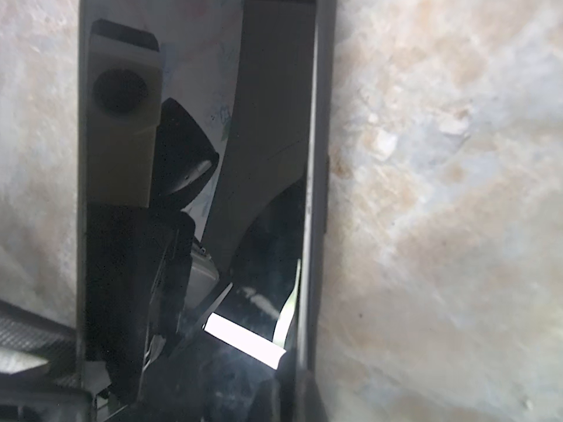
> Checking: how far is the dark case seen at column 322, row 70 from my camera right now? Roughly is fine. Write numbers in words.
Nine centimetres.
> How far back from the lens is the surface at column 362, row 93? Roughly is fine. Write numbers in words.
Ten centimetres.
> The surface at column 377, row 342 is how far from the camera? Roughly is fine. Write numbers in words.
Ten centimetres.
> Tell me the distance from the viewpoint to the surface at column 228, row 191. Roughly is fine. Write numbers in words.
Ten centimetres.
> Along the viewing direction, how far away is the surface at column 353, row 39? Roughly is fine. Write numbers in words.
Nine centimetres.
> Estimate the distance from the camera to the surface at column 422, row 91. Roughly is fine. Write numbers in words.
Nine centimetres.
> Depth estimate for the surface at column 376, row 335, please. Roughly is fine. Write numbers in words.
Ten centimetres.
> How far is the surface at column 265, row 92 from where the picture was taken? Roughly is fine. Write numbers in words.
Ten centimetres.
